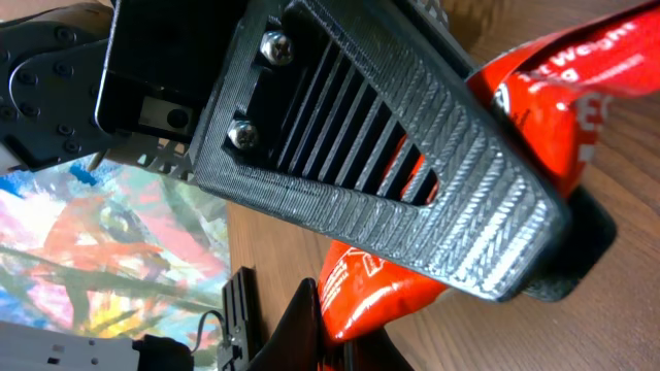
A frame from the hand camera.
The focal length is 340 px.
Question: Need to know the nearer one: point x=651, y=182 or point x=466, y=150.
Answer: point x=466, y=150

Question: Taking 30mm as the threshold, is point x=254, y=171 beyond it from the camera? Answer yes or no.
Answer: yes

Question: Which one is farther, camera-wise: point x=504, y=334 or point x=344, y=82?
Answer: point x=504, y=334

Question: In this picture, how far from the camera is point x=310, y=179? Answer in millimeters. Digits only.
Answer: 67

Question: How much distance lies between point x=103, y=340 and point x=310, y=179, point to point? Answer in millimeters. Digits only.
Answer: 350

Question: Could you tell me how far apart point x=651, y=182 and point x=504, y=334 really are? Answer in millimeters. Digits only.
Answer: 145

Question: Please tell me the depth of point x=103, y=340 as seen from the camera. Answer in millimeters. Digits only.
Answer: 309

